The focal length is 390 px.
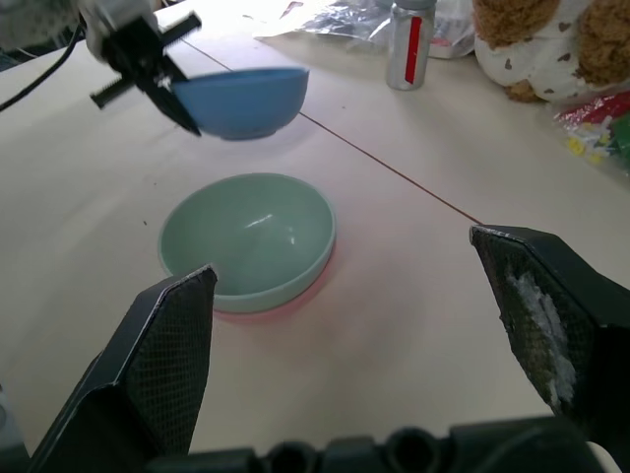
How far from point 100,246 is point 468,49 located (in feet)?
1.747

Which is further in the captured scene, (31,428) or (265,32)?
(265,32)

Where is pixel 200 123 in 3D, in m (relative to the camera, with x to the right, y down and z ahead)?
(-0.098, -0.100, 0.345)

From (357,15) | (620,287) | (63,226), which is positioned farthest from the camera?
(357,15)

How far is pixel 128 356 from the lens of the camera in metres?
0.063

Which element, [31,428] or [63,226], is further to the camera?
[63,226]

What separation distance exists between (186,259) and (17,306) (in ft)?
0.487

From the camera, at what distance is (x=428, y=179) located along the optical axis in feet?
1.268

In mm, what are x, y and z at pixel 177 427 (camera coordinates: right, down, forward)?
(-24, 35, 70)

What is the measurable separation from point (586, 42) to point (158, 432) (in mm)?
472

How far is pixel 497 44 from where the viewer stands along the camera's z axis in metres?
0.429

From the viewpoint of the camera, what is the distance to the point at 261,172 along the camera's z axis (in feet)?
1.132

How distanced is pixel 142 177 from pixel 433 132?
1.056ft

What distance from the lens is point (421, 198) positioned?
0.365m

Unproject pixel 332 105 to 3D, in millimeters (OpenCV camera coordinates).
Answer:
(28, -161, 482)

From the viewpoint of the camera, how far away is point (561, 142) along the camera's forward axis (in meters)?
0.410

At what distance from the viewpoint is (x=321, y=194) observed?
0.325 m

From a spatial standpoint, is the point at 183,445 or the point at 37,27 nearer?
the point at 183,445

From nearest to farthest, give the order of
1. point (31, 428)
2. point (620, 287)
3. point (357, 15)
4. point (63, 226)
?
1. point (620, 287)
2. point (31, 428)
3. point (63, 226)
4. point (357, 15)

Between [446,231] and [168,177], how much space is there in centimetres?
28.0

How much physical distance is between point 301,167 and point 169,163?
0.485 feet

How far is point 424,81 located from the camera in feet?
1.689

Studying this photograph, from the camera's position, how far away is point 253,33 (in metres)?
0.646
